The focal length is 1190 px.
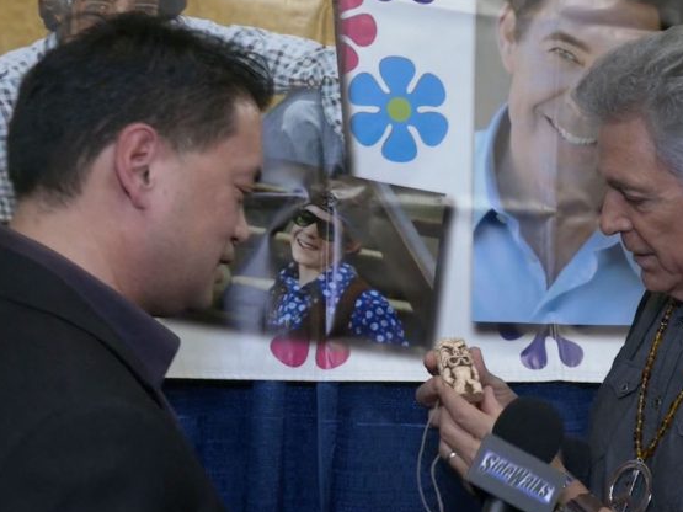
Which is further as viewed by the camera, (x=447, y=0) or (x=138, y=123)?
(x=447, y=0)

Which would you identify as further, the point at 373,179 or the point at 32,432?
the point at 373,179

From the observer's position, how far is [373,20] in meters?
1.96

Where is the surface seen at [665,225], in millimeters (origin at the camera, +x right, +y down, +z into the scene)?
(375, -35, 1359)

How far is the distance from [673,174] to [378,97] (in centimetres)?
71

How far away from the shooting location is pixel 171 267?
105 cm

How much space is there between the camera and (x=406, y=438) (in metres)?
1.97

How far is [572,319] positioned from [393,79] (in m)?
0.52

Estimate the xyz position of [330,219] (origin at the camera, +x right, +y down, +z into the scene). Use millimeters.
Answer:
(-18, -59, 1923)

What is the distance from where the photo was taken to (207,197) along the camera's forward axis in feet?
3.45

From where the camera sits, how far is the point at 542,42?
6.66ft

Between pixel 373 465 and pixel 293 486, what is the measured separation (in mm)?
135

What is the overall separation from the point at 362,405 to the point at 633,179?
2.49ft

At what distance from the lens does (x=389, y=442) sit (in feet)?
6.46

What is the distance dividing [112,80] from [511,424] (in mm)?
524

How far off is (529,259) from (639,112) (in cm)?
69

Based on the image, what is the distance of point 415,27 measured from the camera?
197 centimetres

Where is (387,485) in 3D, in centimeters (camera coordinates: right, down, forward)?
(8, 38, 196)

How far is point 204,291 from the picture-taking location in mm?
1103

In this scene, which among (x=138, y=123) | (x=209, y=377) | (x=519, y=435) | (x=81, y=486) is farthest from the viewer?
(x=209, y=377)

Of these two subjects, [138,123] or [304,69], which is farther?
[304,69]

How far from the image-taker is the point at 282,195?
1.91 m

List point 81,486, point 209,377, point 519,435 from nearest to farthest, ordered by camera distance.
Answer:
1. point 81,486
2. point 519,435
3. point 209,377
